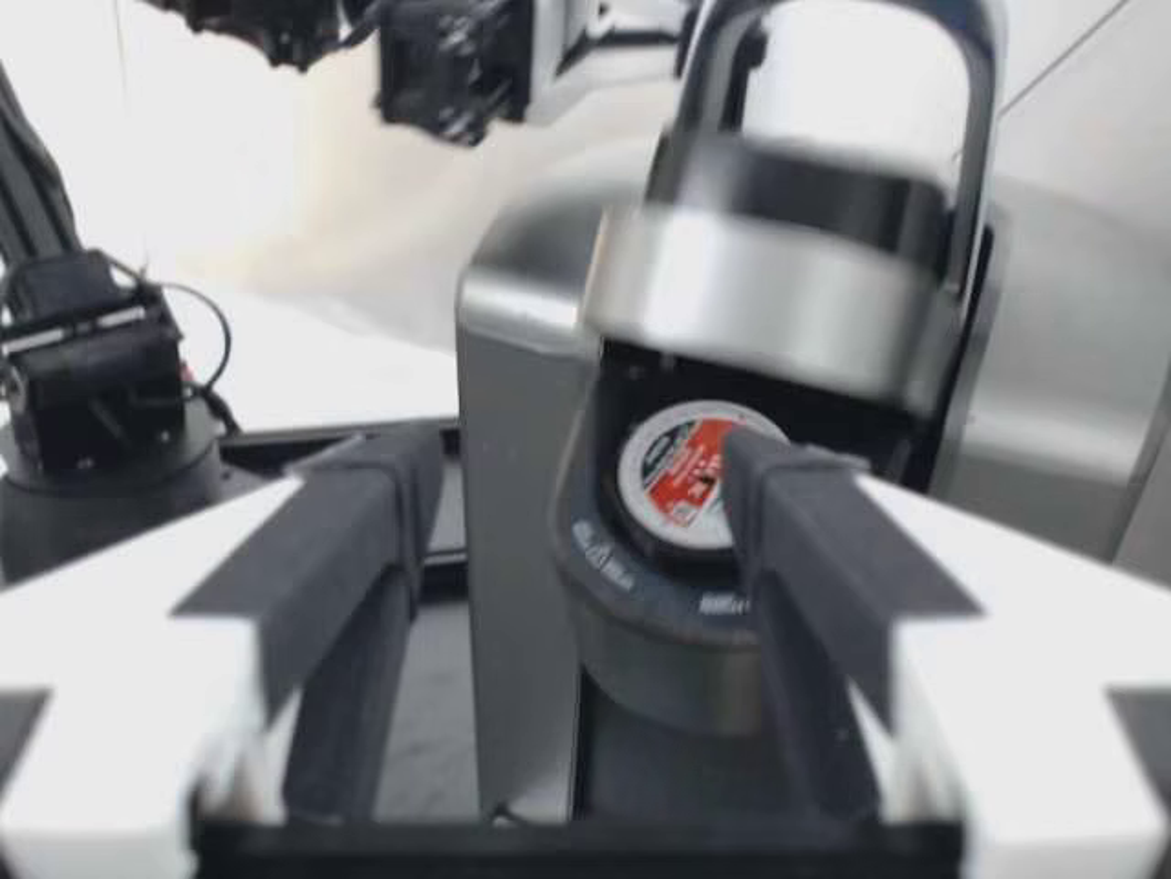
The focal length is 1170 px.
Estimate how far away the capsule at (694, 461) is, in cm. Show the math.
Real size ~ 4.1 cm
Edge pixels: (655, 537), (725, 402)
Size in the image = sqrt((725 - 655)**2 + (537 - 402)**2) = 152 px
Depth = focal length * real size / size in the image = 1170 * 4.1 / 152 = 31.6 cm
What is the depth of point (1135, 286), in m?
0.406
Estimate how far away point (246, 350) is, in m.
0.981
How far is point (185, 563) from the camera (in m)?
0.080
